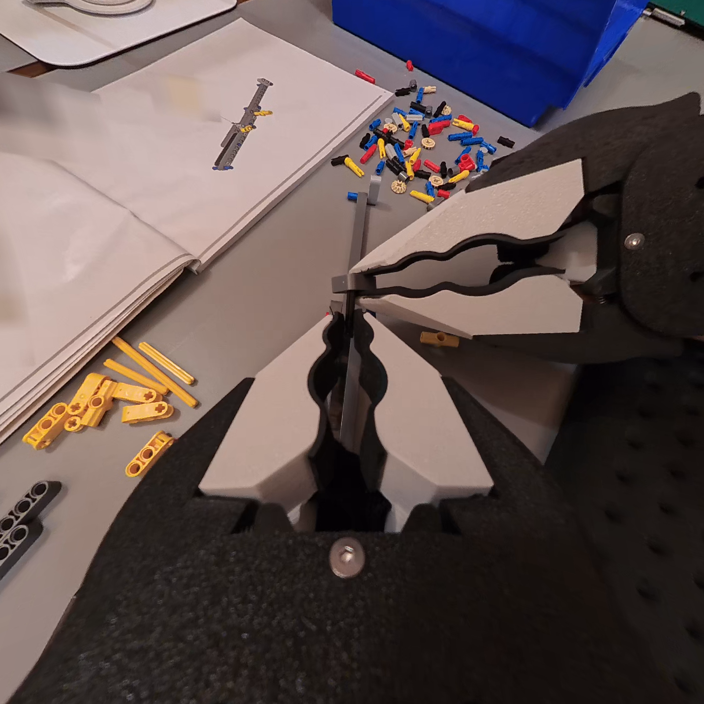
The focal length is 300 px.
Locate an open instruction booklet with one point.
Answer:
(171, 171)

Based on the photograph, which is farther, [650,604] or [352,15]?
[352,15]

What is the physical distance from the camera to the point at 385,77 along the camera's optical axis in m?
0.32

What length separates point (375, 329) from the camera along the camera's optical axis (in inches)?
4.73

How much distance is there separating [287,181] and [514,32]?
9.61 inches

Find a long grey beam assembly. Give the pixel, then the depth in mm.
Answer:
(358, 236), 217 mm

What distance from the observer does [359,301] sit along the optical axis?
0.498ft

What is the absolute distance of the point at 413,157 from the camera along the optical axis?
0.26m

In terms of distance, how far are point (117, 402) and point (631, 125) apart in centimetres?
25.6

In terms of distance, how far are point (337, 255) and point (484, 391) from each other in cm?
13.8

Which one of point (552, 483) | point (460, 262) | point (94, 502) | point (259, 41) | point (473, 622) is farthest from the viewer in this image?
point (259, 41)

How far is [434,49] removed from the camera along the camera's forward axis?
0.31 m

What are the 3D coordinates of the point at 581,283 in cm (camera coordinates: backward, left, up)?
(-13.1, -10.2, 3.1)

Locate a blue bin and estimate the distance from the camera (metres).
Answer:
(476, 49), 0.284 metres

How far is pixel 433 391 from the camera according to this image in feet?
0.30

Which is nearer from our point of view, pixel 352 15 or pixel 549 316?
pixel 549 316

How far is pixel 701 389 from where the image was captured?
0.588 ft

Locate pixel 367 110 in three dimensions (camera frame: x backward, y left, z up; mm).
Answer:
(-283, -15, 231)

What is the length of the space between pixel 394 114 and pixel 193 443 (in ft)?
1.10

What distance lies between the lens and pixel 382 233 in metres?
0.23
